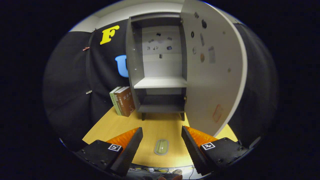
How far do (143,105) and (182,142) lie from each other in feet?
0.944

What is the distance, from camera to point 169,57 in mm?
442

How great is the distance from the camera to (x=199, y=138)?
8.5 centimetres

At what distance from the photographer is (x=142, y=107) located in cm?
40.3

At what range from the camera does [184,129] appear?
0.387 ft

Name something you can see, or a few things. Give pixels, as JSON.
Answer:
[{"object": "grey cabinet", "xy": [160, 83]}, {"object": "wooden table", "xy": [160, 125]}]

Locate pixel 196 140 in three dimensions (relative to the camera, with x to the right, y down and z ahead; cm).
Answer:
(4.5, 7.6, 7.9)

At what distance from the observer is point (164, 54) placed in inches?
17.17

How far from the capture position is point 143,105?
1.396ft

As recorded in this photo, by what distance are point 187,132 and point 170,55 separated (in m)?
0.461

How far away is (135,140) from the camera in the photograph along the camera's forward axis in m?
0.093

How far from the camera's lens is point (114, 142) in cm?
7.2

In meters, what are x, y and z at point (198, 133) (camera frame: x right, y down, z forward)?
(0.056, 0.074, 0.099)
